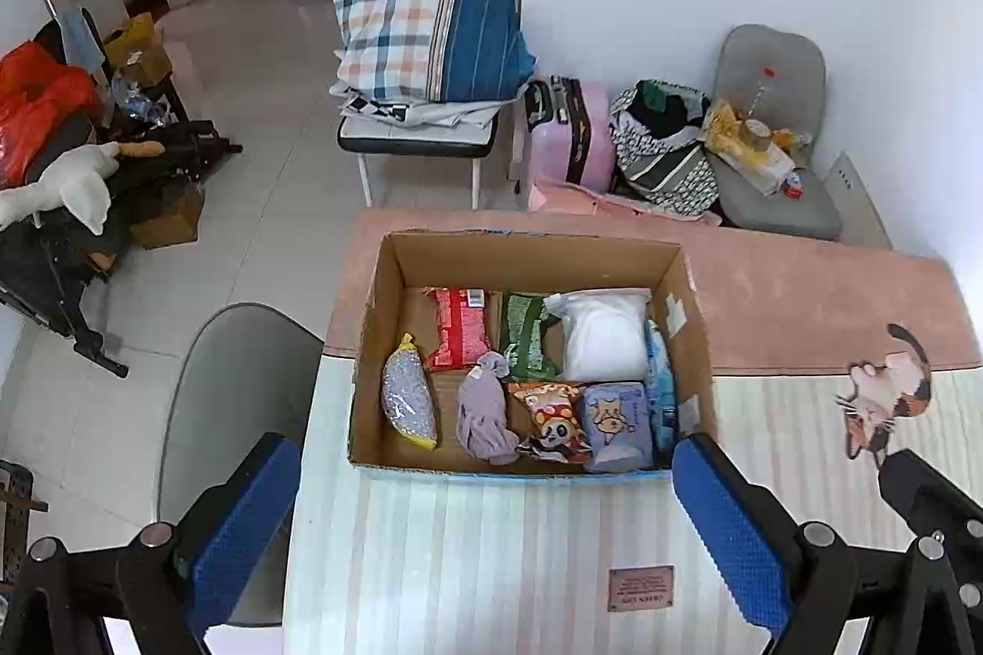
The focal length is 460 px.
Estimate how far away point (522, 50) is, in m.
1.140
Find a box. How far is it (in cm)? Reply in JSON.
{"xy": [176, 219], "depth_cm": 150.7}
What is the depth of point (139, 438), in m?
1.190
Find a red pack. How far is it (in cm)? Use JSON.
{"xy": [462, 307], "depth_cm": 54.0}
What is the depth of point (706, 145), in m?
1.180
